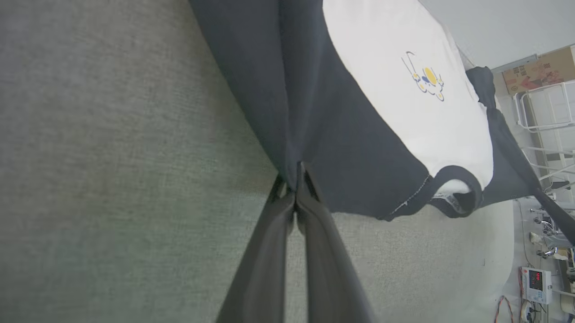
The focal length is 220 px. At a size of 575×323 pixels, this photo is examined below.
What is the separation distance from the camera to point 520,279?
164.1cm

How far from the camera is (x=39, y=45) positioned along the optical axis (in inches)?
3.48

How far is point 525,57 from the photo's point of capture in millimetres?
1135

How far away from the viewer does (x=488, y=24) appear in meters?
1.00

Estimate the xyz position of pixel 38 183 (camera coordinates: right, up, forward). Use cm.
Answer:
(-10.0, -1.2, 8.4)

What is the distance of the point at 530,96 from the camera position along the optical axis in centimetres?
235.2

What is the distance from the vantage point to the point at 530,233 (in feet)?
5.95

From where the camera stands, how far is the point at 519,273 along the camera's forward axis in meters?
1.66

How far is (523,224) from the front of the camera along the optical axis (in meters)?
1.77

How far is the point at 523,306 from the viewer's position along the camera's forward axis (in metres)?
1.58

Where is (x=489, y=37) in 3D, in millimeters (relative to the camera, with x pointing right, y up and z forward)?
(1039, 592, 1068)
